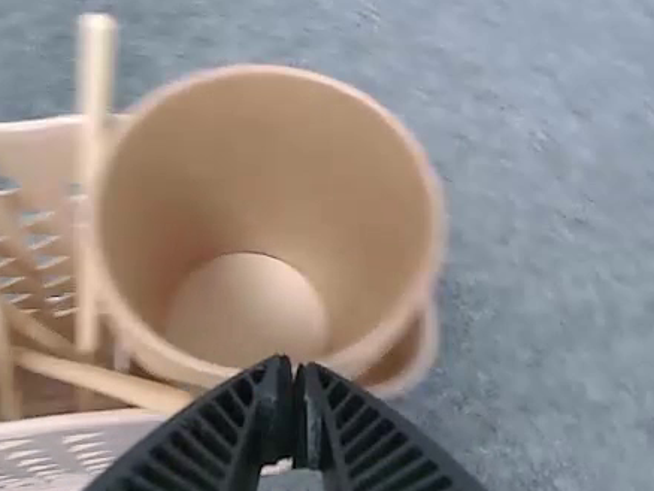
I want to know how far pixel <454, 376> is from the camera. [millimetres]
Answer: 334 mm
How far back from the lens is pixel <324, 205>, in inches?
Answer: 7.6 in
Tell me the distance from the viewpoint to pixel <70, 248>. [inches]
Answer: 8.5 in
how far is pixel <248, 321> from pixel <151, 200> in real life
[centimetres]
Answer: 5.7 cm
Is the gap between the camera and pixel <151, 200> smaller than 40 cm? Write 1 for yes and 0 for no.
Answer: 1
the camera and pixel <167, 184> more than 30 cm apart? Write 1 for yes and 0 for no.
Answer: 0
